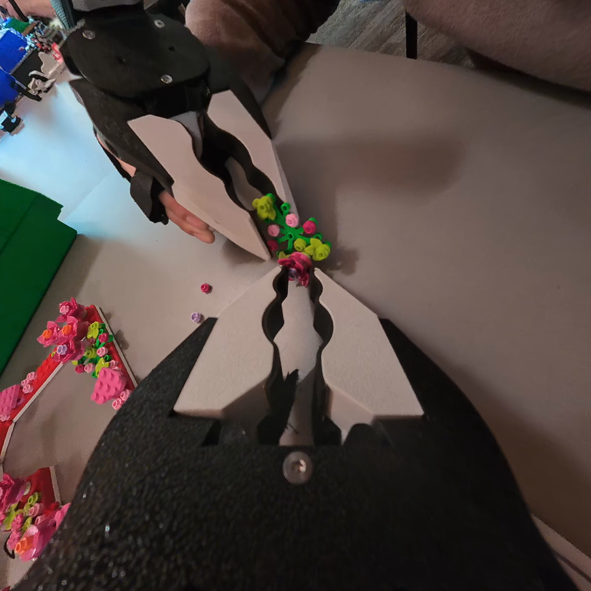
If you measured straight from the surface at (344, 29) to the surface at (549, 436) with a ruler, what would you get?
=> 235.5 centimetres
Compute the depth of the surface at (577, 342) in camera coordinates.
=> 10.3 centimetres
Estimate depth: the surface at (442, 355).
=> 12.0 centimetres
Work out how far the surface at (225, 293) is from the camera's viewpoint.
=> 18.9 centimetres
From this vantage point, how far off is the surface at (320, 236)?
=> 14.8 centimetres
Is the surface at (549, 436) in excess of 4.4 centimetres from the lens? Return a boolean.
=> true
